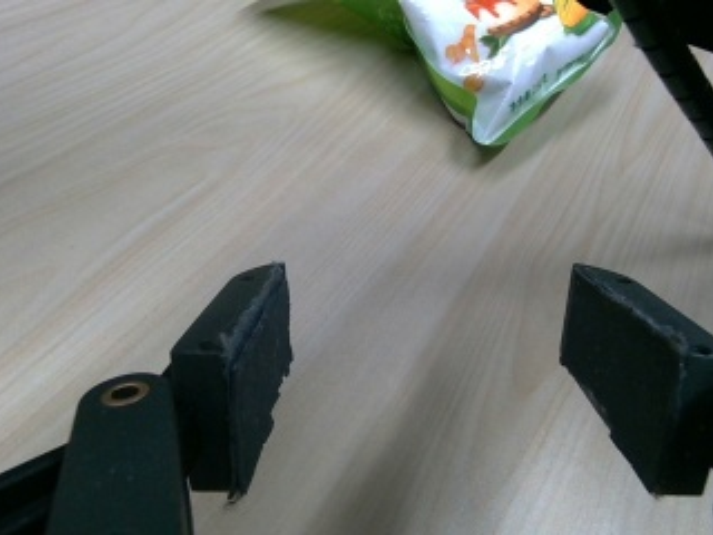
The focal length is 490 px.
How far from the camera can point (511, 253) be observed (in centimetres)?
20.9

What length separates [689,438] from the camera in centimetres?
6.8

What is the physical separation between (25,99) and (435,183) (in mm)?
207

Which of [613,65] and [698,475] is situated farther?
[613,65]

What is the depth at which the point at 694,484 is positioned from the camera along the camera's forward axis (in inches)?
2.74

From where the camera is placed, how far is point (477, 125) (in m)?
0.238

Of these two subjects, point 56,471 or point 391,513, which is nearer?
point 56,471

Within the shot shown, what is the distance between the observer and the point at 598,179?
0.806ft

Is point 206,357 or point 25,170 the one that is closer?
point 206,357

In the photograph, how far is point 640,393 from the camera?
0.247 feet

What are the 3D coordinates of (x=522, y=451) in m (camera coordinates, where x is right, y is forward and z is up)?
(0.055, 0.155, -0.060)

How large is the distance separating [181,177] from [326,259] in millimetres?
80

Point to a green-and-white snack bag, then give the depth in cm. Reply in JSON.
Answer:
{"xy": [493, 56], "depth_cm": 23.8}

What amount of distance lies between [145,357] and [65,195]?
0.298 ft

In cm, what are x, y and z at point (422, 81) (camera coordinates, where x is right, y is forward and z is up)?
(4.0, 29.0, 11.2)

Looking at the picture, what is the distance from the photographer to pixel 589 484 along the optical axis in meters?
0.150

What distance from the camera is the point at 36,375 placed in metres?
0.161

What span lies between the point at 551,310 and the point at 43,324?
18.8cm
